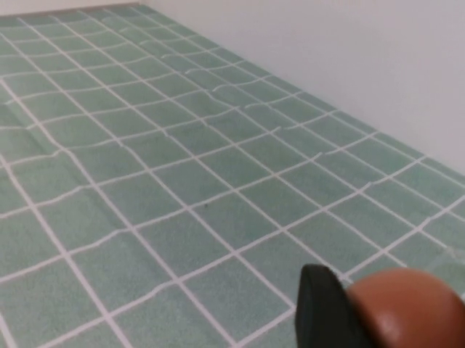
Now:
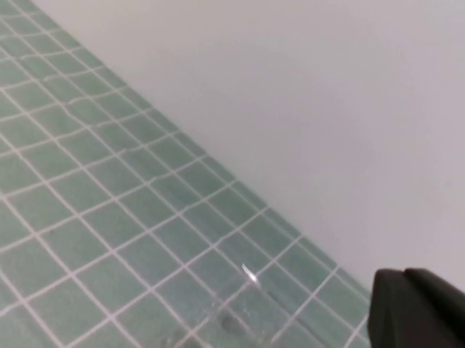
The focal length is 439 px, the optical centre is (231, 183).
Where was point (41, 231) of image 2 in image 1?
[194, 205]
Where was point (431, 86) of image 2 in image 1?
out of view
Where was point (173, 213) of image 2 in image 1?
[352, 190]
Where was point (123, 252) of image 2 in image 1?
[296, 230]
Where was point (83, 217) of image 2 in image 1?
[241, 192]
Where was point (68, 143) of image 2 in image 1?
[216, 123]
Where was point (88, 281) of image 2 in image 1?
[257, 261]
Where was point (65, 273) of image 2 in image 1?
[227, 251]
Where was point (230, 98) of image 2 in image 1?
[412, 45]
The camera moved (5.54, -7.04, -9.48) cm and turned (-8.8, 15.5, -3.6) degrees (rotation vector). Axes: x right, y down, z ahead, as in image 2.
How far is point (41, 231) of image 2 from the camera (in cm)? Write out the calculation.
Match in image 1: (194, 205)
Lens distortion: small
Without the rotation = (194, 205) rotated by (8.8, -15.5, 3.6) degrees = (69, 130)
Disparity in y = 130 - 231 = -101 px
Pixels from centre = 130 - 183 = -53 px
Depth = (focal length · move down - pixels from centre · move ahead) / disparity = (439 · (-7.04) - (-53) · (-9.48)) / (-101) = (-3090.56 - 502.44) / (-101) = -3593 / (-101) = 35.6 cm
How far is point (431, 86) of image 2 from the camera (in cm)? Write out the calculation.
Match in image 1: out of view, so can't triangulate
Depth ≈ 32.6 cm
